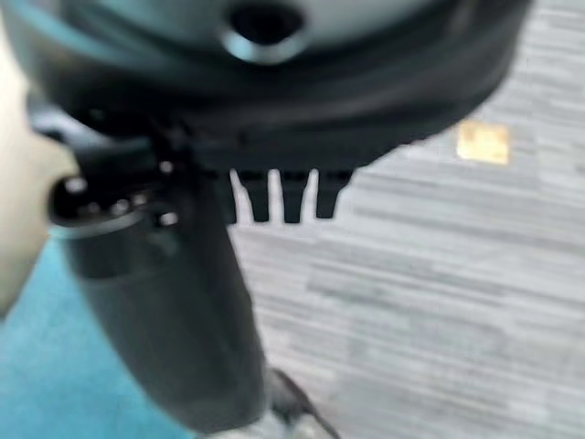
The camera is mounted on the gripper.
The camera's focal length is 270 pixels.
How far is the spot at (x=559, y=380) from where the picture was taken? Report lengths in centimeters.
approximately 48 centimeters

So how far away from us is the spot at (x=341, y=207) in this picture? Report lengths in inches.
approximately 25 inches

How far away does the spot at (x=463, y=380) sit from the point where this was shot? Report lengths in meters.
approximately 0.50 meters

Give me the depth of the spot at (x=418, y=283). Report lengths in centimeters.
approximately 57 centimeters

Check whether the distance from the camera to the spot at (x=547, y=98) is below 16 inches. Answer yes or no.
no

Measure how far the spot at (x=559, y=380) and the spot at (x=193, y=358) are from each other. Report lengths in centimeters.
approximately 69 centimeters

